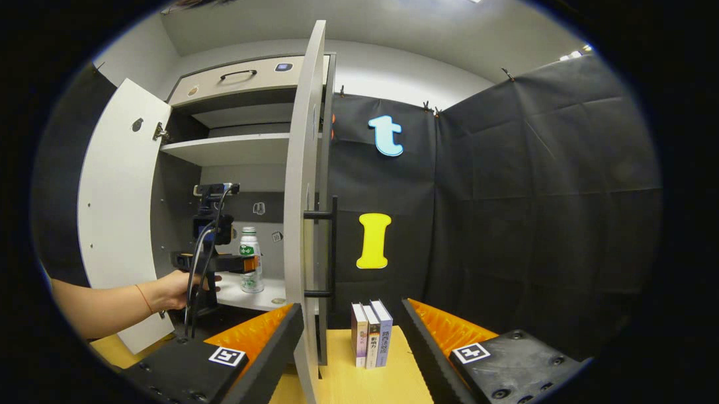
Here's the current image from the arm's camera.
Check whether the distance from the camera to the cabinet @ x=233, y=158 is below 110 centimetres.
yes
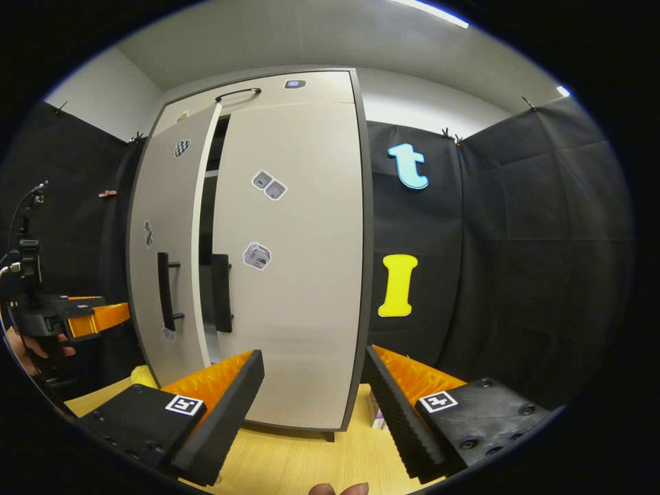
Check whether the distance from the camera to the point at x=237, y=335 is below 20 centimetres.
no
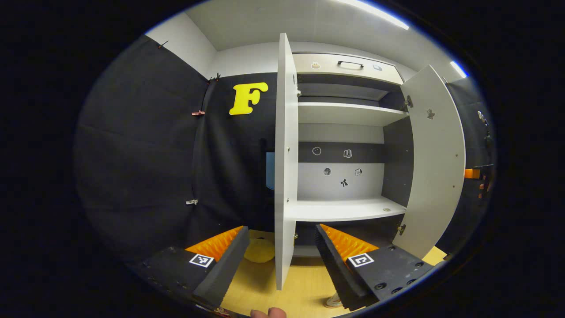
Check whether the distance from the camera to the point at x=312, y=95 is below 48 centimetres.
no
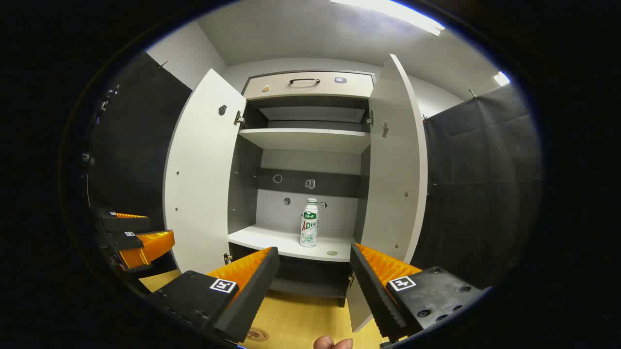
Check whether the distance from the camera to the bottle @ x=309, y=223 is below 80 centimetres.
yes
